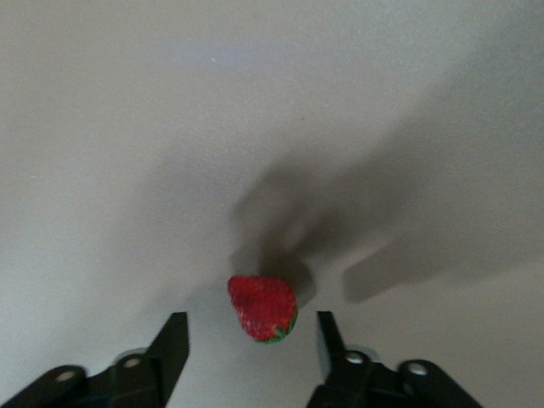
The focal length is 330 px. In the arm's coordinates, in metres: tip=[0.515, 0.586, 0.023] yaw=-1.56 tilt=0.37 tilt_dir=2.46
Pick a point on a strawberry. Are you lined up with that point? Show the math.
Strawberry: pixel (263, 308)
Where the gripper would land: (260, 304)
Error right in the image: about 0.008 m
Error up in the image: about 0.018 m
Image right, in the arm's axes = (cos(yaw), sin(yaw)) = (cos(-1.56), sin(-1.56)) = (0.011, -1.000)
Image up, in the arm's axes = (-sin(yaw), cos(yaw)) = (1.000, 0.011)
Move = error right * image right + error up * image up = 0.008 * (0.011, -1.000) + 0.018 * (1.000, 0.011) = (0.018, -0.008) m
Goal = tip + move = (0.515, 0.586) + (0.018, -0.008) = (0.533, 0.578) m
Length of the move = sqrt(0.018^2 + (-0.008)^2) = 0.01970 m
Lined up (within 0.02 m)? 0.01970 < 0.02, so yes
